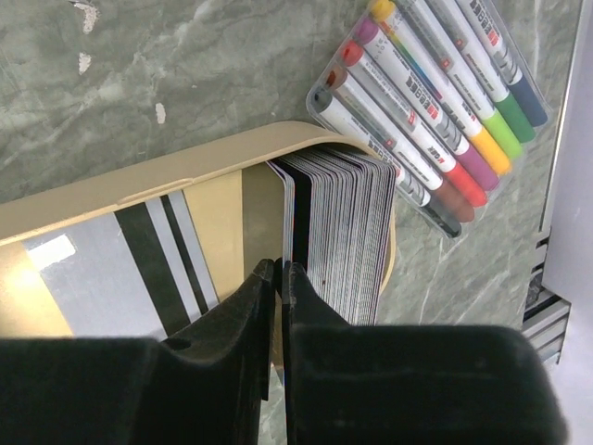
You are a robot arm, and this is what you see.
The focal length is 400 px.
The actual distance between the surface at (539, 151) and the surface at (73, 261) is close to 30.1 cm.
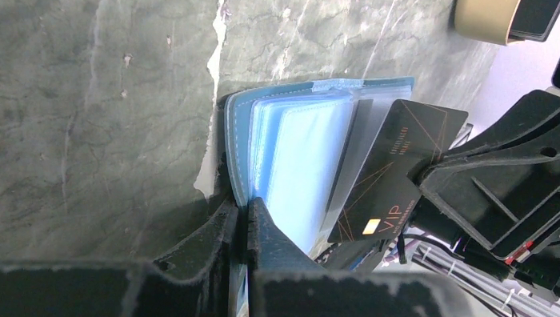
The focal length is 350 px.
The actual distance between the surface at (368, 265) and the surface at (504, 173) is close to 23.6 cm.
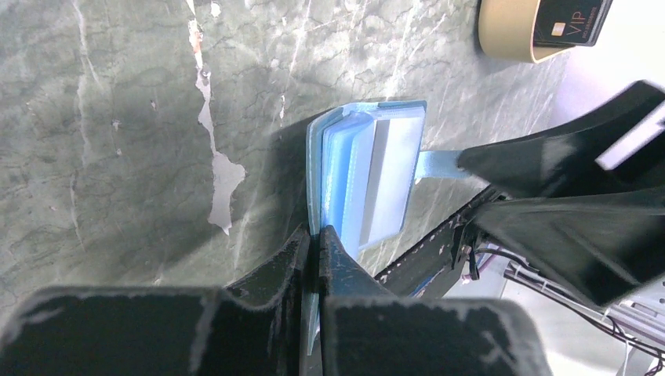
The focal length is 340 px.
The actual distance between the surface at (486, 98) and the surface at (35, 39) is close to 33.6 cm.
